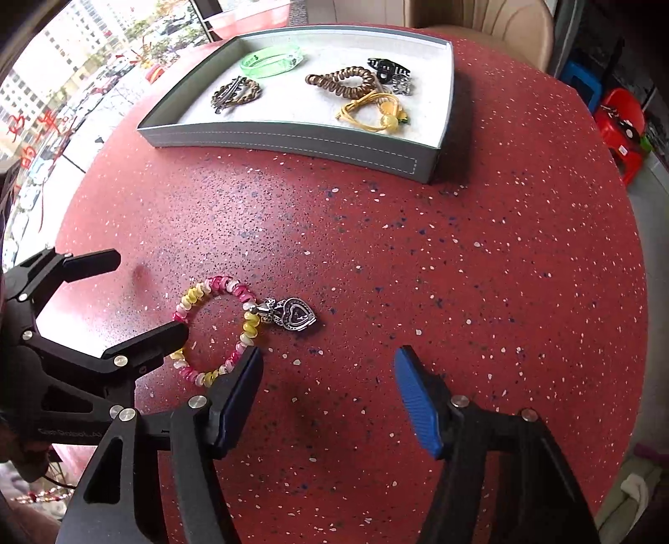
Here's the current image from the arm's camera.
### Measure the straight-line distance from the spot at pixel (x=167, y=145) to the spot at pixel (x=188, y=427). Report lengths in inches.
Approx. 10.6 inches.

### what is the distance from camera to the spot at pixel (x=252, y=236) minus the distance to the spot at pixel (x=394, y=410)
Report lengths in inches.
Approx. 1.4 inches.

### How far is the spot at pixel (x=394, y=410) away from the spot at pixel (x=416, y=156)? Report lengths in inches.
Approx. 5.7 inches.

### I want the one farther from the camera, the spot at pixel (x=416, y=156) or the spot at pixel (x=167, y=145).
The spot at pixel (x=167, y=145).

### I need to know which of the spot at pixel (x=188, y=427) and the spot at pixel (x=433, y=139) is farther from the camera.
The spot at pixel (x=433, y=139).

